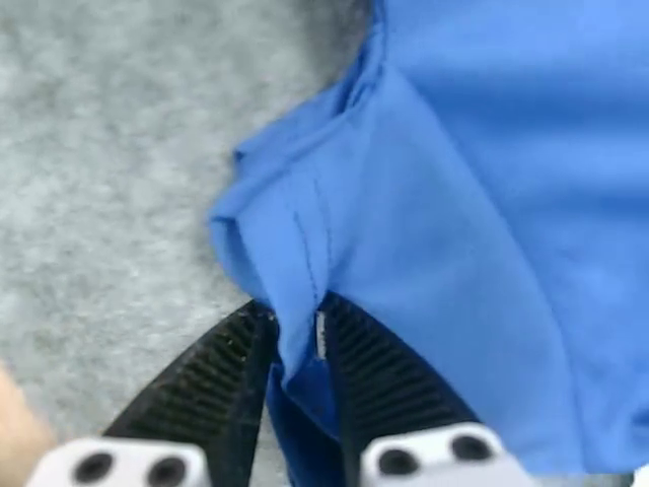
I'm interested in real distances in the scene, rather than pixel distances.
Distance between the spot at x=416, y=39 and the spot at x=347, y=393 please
approximately 7.9 centimetres
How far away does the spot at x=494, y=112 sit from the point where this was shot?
approximately 11.1 centimetres
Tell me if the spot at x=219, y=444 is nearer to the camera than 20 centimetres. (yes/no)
yes
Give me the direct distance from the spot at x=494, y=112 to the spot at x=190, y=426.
approximately 9.6 centimetres
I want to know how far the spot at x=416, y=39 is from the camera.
approximately 10.4 centimetres
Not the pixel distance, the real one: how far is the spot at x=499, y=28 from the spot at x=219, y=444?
approximately 10.5 centimetres
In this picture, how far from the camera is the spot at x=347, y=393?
approximately 9.4 centimetres
